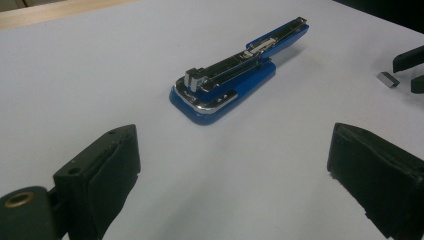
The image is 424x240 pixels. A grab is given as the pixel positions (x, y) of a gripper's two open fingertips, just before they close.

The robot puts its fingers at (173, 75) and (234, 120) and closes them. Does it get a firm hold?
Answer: No

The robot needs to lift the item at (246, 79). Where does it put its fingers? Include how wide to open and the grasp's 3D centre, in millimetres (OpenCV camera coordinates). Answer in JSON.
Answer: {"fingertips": [[225, 53], [279, 89]], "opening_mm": 83, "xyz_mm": [46, -60, 258]}

